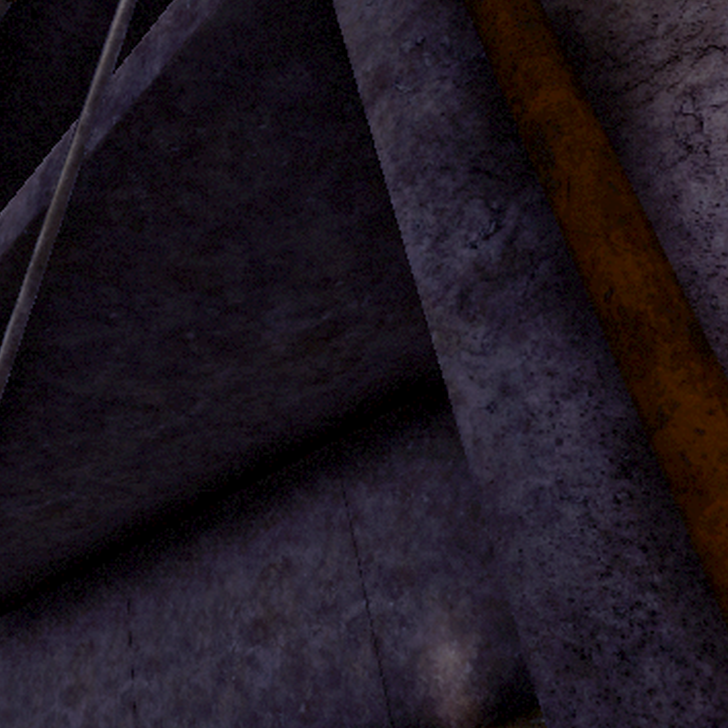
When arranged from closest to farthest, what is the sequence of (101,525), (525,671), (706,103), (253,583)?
(706,103)
(525,671)
(253,583)
(101,525)

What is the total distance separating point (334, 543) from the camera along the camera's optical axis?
21.7 feet

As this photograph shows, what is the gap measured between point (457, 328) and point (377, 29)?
2.37 feet

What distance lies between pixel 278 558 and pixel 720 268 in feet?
22.1

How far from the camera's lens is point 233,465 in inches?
272

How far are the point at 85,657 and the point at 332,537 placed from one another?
4.87 meters

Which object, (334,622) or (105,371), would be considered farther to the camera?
(334,622)

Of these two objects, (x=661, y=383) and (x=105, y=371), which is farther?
(x=105, y=371)

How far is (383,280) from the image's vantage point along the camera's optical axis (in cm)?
439

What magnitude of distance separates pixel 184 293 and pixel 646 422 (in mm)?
3665

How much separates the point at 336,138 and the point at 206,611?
6.21 meters

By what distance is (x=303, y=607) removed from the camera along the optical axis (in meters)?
6.70

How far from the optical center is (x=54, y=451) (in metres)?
5.66

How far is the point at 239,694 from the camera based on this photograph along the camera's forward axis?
702 centimetres

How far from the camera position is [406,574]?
598cm

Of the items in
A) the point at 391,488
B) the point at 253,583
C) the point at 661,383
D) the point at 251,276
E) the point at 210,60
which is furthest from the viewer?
the point at 253,583

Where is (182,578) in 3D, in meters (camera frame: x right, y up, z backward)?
(-2.24, -2.66, -8.07)

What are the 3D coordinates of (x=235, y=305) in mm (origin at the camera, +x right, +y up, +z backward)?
(-832, 370, -4279)

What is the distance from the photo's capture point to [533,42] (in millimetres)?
883

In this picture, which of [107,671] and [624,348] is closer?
[624,348]

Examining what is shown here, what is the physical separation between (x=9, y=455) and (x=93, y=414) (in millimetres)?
976

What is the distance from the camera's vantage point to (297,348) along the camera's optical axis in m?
4.96

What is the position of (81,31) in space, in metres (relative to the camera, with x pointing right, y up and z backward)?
(-2.81, 3.28, -6.66)
